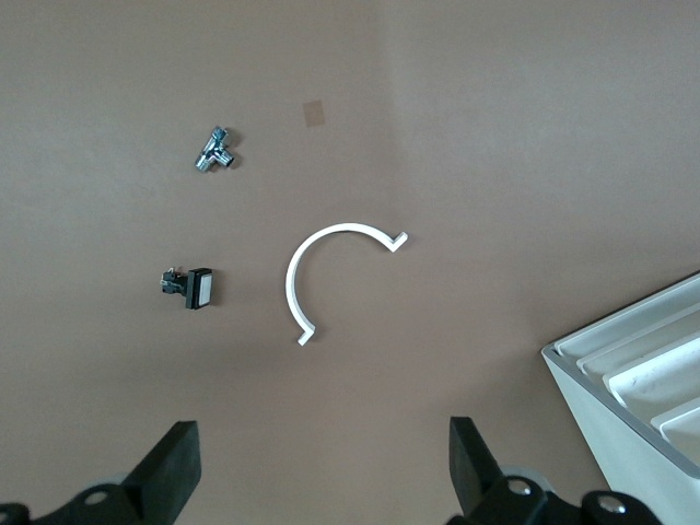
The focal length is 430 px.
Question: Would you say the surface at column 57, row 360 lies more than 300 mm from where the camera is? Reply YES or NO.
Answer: YES

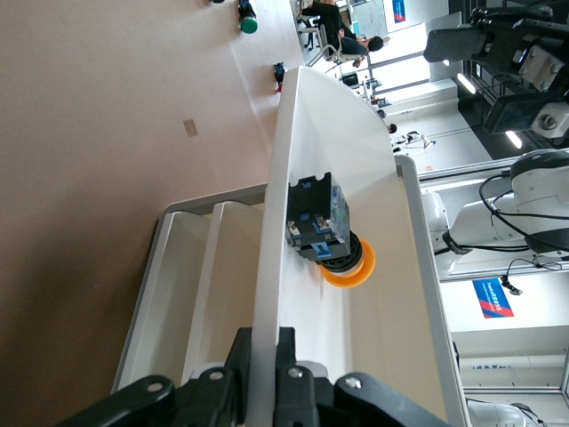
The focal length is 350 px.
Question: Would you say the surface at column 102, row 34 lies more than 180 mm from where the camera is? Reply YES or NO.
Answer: YES

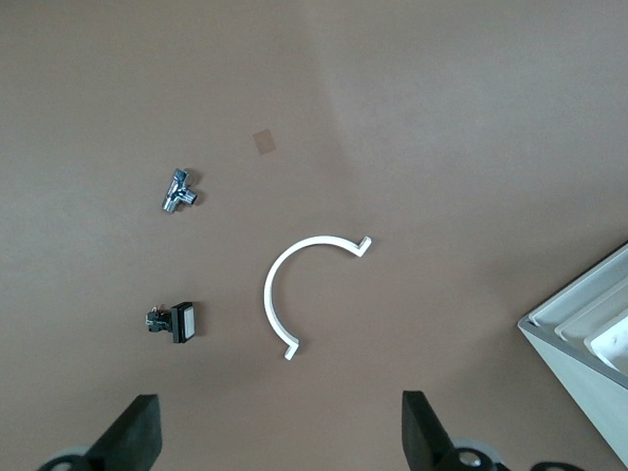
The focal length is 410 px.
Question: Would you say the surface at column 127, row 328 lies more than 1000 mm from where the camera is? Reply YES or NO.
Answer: NO

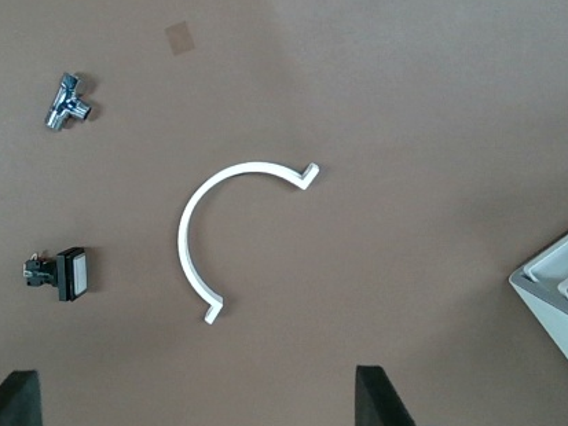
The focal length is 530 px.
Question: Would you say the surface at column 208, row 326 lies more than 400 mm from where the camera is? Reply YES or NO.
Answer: YES

